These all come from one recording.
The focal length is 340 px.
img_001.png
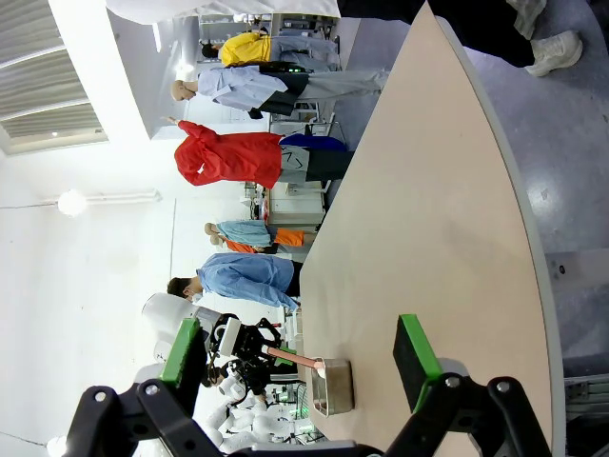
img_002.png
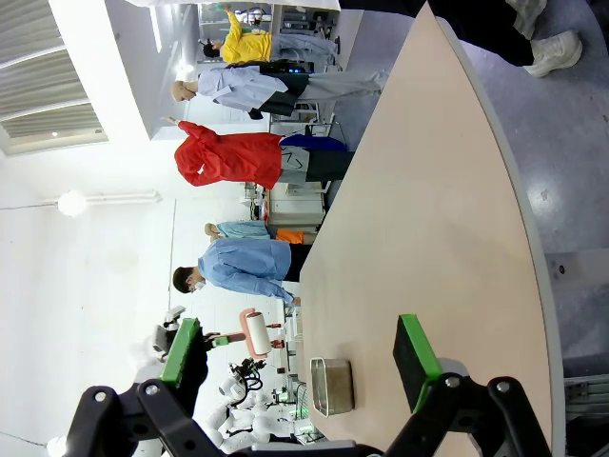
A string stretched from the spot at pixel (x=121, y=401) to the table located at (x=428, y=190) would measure 0.35 m.
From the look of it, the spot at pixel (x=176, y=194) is 5.02 m from the camera.
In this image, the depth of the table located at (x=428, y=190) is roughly 0.36 m.
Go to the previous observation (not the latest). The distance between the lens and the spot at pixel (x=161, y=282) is 4.45 m.
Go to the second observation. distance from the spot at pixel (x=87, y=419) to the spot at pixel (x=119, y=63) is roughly 3.93 m
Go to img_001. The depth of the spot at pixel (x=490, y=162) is 0.26 m.
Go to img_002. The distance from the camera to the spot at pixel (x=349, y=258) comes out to 0.68 m.
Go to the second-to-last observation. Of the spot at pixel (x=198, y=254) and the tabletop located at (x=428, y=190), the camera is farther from the spot at pixel (x=198, y=254).
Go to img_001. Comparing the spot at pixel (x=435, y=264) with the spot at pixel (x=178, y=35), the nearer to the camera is the spot at pixel (x=435, y=264).
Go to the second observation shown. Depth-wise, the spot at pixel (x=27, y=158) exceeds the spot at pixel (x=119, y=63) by 0.87 m.
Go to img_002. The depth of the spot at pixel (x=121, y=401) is 0.09 m.
